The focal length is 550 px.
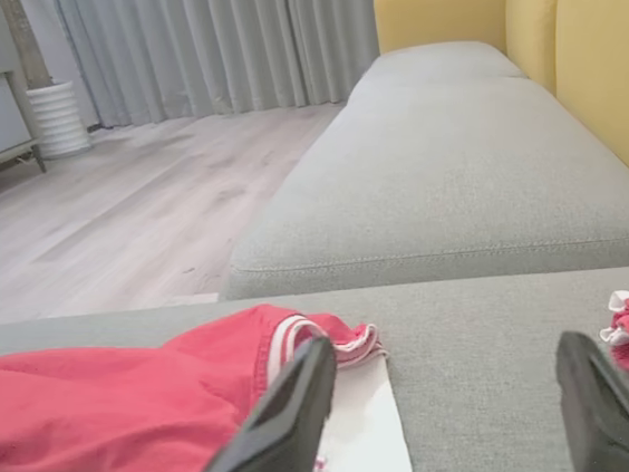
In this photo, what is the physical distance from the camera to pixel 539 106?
1.057m

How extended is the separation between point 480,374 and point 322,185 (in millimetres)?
515

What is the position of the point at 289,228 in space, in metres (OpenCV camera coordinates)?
(-0.028, -0.008, 0.696)

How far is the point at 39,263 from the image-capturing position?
186.5 centimetres

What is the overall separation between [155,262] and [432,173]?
1130 mm

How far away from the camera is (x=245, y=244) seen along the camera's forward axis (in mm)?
704

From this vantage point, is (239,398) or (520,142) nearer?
(239,398)

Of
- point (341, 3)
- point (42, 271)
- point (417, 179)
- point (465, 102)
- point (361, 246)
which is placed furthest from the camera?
point (341, 3)

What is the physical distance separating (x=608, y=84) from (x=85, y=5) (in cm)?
377.0

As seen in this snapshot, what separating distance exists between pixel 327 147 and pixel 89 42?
3.528 meters

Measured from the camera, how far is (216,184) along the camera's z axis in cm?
237.2

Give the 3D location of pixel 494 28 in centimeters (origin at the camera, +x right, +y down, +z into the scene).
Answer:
(83.4, -96.9, 256.1)

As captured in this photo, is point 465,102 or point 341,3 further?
point 341,3

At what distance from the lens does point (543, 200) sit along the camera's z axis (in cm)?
62.2

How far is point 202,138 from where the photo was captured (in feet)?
10.783

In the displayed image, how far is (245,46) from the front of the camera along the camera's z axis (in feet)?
12.571

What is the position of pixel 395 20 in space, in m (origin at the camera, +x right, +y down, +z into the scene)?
(0.394, -1.024, 2.735)

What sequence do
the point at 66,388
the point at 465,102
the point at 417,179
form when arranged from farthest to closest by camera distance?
the point at 465,102, the point at 417,179, the point at 66,388

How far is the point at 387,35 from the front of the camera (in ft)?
9.129

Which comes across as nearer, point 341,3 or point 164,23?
point 341,3

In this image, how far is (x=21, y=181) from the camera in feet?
9.988

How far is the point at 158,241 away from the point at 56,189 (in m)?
1.133

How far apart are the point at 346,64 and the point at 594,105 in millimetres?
2855
